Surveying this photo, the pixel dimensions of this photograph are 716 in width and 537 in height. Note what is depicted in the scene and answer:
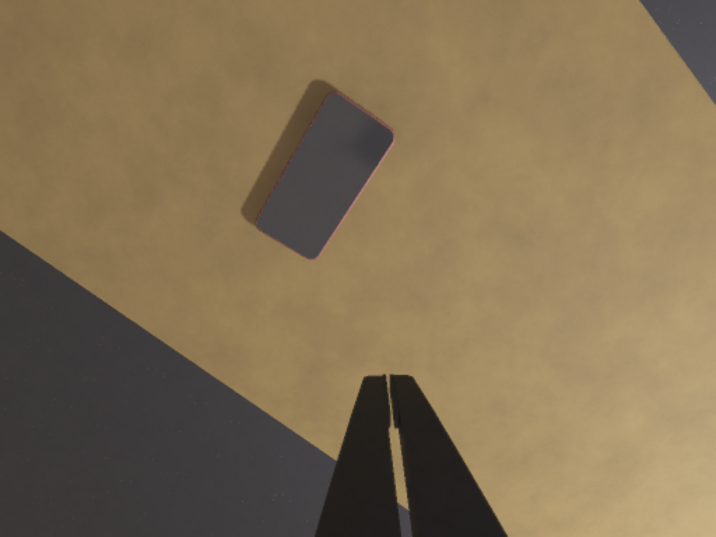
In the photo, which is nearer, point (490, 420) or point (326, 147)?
point (326, 147)

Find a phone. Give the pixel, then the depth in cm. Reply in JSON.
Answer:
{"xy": [325, 175], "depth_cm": 36.2}

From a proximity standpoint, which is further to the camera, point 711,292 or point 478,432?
point 478,432

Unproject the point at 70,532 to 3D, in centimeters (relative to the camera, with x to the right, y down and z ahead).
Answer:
(-108.8, 99.8, 156.9)

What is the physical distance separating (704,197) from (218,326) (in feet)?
1.559

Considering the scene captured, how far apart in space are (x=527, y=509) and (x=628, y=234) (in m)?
0.369

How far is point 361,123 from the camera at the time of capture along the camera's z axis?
0.345m

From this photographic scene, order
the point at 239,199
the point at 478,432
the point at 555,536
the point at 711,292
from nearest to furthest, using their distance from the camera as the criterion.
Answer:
the point at 239,199
the point at 711,292
the point at 478,432
the point at 555,536

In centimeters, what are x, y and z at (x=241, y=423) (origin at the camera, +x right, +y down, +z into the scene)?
(-37.8, 50.0, 134.2)

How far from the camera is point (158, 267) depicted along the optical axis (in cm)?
40.9

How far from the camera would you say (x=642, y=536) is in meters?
0.541

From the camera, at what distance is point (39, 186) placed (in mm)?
381

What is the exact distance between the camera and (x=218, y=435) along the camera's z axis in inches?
53.73

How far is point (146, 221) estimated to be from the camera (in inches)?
15.40

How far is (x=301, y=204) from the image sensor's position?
37.3 cm

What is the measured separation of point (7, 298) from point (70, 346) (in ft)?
0.691

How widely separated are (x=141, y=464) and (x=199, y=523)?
329mm

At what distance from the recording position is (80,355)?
1.255m
